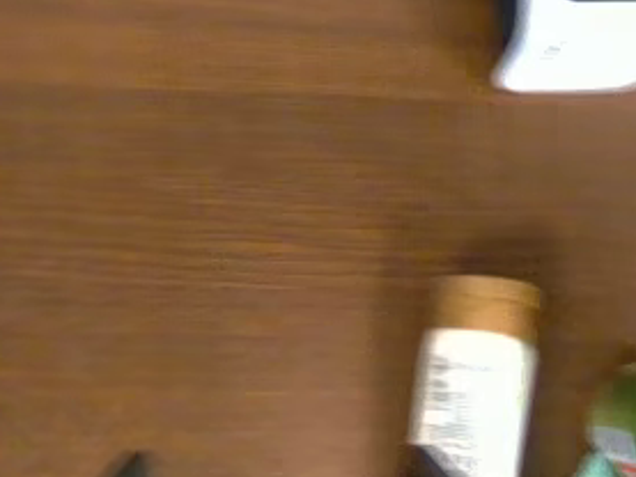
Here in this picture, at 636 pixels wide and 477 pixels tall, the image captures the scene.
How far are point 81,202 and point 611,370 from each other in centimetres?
29.3

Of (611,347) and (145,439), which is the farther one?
(611,347)

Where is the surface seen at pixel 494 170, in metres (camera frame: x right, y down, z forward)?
(0.097, -0.038, 0.417)

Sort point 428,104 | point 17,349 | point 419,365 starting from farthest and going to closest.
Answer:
1. point 428,104
2. point 419,365
3. point 17,349

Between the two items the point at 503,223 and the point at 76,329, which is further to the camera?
the point at 503,223

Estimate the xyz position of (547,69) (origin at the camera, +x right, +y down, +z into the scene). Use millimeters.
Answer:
(124, -91, 407)

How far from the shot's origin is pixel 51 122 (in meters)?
0.38

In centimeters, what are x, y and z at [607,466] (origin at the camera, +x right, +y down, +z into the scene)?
(14.4, 11.4, 37.8)

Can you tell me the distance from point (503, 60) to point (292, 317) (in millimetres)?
184

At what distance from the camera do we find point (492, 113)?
0.42 m

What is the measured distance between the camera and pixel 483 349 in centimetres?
35.0

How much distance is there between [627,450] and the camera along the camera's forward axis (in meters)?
0.36

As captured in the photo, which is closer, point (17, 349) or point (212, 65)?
point (17, 349)

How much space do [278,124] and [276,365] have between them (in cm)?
12.8

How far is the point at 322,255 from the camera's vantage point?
392 mm

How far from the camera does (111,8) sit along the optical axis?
398 millimetres

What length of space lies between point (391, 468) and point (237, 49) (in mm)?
235

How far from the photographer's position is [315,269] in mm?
390

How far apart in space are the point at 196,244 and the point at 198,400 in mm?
78

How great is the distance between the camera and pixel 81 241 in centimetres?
37.3

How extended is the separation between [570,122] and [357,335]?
175 mm

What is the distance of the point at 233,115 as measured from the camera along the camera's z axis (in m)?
0.40

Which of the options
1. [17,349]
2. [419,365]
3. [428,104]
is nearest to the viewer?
[17,349]
